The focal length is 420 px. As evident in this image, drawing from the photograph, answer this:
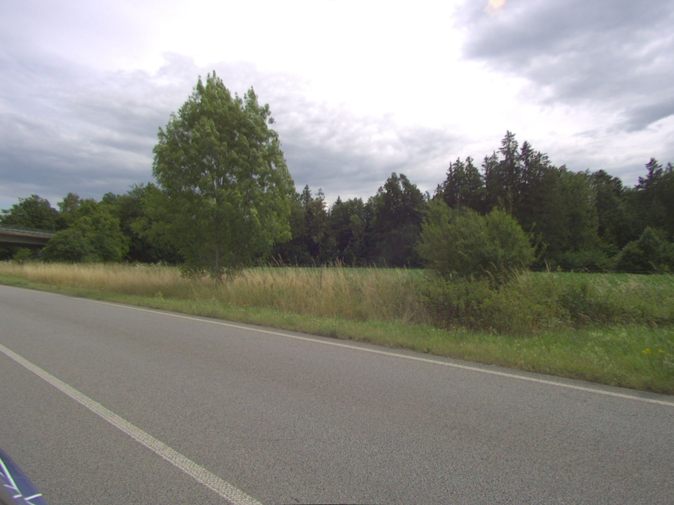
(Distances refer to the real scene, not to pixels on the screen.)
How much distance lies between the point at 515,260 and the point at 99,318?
10.3 meters

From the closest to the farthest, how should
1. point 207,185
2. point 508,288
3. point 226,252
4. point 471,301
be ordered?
point 471,301
point 508,288
point 207,185
point 226,252

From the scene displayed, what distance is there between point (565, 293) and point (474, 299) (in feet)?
9.53

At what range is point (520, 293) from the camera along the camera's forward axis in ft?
33.2

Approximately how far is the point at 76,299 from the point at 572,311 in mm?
16567

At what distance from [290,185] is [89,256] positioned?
7493cm

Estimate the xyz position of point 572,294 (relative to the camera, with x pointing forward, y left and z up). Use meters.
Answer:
(9.77, -5.43, -0.95)

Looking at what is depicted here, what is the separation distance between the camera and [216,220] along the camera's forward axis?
1928cm

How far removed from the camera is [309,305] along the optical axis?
11970mm

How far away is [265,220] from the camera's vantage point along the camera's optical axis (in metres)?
17.9

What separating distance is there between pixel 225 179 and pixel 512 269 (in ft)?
42.8

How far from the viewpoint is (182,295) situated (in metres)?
16.2

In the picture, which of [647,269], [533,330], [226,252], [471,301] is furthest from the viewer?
[647,269]

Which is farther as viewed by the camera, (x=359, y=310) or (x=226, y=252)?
(x=226, y=252)

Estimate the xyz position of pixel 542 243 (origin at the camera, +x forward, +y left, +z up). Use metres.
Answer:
(9.92, -4.83, 0.21)

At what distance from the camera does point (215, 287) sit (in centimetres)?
1859

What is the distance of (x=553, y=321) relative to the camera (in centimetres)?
842

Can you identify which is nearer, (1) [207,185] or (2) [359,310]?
(2) [359,310]

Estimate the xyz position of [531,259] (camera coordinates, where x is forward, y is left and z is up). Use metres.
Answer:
(10.26, -4.72, -0.16)

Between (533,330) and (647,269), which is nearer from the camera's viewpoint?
(533,330)

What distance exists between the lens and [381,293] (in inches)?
474

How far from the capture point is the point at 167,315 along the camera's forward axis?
11284 mm

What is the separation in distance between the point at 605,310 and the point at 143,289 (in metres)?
16.7
